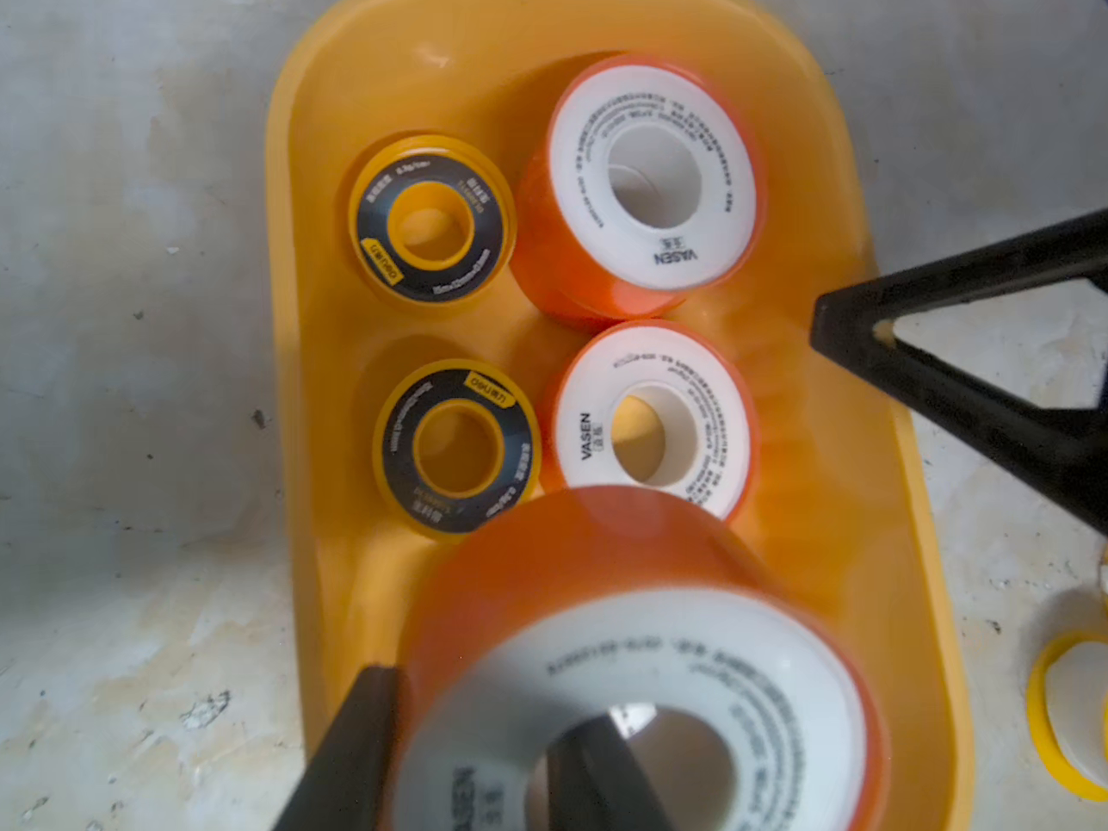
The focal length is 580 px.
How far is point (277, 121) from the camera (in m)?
0.144
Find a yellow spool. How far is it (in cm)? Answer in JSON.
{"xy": [430, 204], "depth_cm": 19.5}
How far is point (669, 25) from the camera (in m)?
0.173
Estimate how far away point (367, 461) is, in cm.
18.7
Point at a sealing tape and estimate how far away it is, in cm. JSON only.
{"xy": [602, 603], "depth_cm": 6.7}
